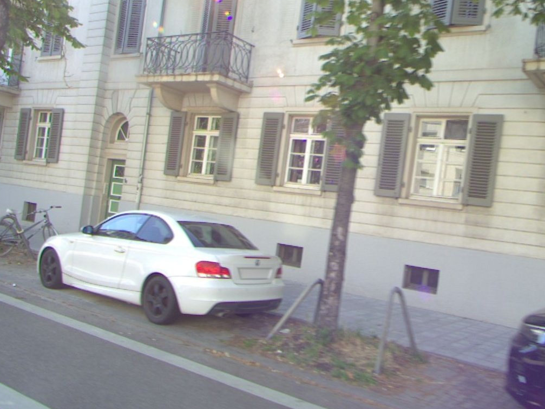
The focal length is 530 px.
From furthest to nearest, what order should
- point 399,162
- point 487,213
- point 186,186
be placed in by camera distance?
point 186,186, point 399,162, point 487,213

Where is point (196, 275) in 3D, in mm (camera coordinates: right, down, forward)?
(-917, 849, 6792)

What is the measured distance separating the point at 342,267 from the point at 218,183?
810 centimetres

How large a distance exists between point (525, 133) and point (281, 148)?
18.4 feet

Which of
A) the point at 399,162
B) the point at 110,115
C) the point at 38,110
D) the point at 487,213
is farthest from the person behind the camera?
the point at 38,110

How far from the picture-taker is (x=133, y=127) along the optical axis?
16328 millimetres

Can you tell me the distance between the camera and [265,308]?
7.15m

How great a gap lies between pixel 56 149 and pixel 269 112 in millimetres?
8412

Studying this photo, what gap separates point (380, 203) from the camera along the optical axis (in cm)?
1093

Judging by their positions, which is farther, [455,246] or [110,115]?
[110,115]

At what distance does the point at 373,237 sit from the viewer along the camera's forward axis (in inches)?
430

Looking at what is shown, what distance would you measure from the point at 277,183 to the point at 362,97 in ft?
23.2

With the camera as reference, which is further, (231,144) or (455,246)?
(231,144)

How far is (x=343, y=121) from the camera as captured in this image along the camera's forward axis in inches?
237

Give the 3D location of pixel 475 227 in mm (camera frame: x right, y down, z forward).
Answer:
(3807, 412, 9597)

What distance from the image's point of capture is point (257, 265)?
7163 millimetres

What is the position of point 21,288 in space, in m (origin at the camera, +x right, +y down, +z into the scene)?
(-3.76, 1.25, 8.79)

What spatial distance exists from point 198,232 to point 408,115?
5.40 meters

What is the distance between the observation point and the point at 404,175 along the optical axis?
10.6 metres

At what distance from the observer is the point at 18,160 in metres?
19.7

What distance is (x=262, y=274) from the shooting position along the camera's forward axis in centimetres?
720

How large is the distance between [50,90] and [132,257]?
13131mm

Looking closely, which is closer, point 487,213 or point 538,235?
point 538,235
